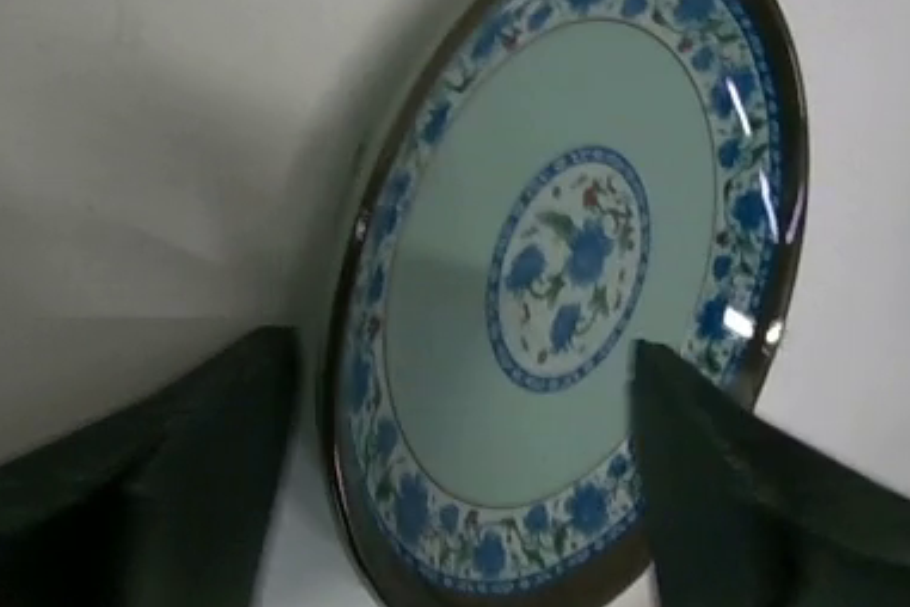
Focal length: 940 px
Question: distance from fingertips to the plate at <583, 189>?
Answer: The fingertips are 5.8 centimetres from the plate at <583, 189>.

